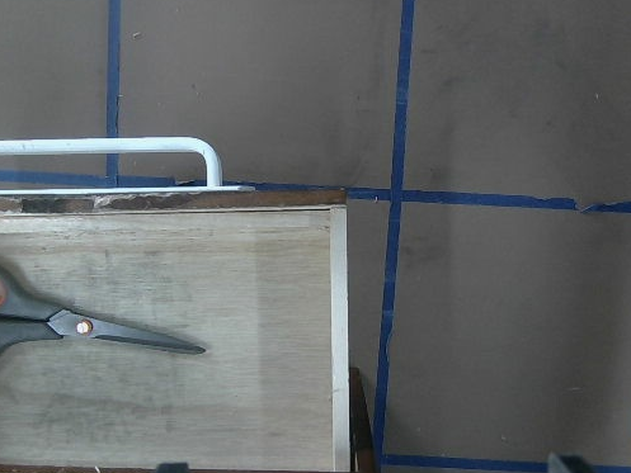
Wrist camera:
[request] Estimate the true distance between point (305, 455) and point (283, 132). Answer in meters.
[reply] Approximately 0.260m.
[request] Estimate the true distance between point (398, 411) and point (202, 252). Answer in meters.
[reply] Approximately 0.243m.
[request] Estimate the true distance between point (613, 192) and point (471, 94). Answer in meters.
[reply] Approximately 0.147m.
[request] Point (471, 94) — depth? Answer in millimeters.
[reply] Approximately 493mm.
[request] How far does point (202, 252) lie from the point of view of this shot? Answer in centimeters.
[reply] Approximately 39.3cm.
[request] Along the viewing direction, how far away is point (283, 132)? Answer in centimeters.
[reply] Approximately 50.0cm.
